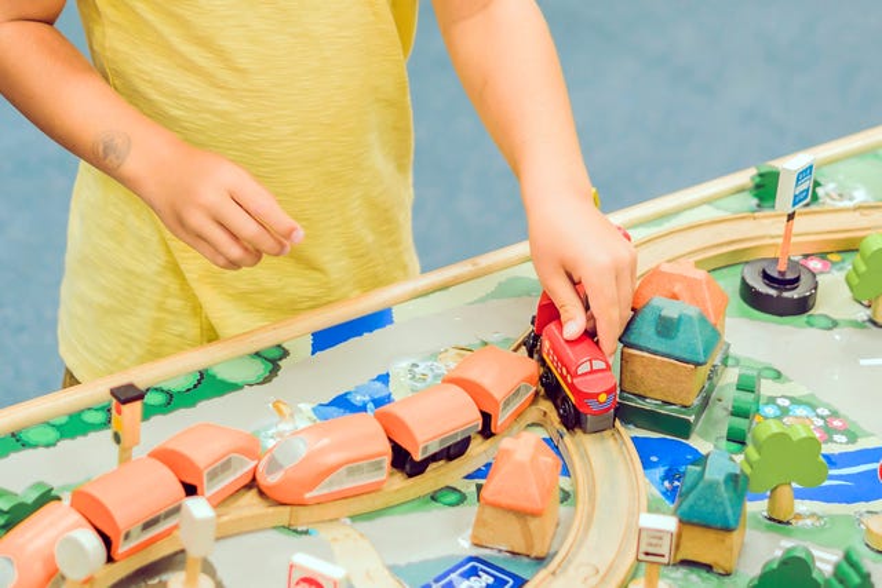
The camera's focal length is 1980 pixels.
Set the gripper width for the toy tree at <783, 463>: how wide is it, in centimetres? 4.5cm
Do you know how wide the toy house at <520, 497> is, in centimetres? 4.1cm
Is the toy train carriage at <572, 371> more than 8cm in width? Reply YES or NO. NO
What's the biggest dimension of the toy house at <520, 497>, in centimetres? 6.2cm
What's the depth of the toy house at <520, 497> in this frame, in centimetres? 103.0cm
